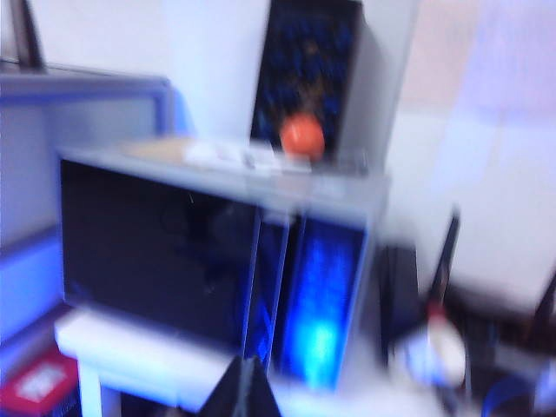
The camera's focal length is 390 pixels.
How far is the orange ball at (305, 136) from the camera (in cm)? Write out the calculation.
Actual span ≈ 7.6 cm
Opposite edges: (280, 136), (323, 136)
Span in pixels = 323 - 280 = 43 px
Depth = focal length * actual span / span in pixels = 390 * 7.6 / 43 = 68.9 cm
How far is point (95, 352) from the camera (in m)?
0.588
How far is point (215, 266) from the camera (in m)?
0.518
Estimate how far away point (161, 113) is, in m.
1.080
